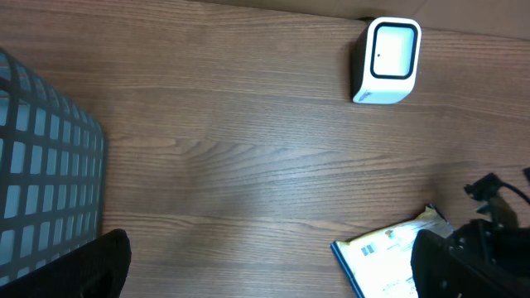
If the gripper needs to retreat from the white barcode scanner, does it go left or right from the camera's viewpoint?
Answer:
left
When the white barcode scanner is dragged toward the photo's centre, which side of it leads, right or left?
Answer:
left
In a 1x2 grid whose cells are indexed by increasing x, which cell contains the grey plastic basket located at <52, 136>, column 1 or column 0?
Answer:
column 0
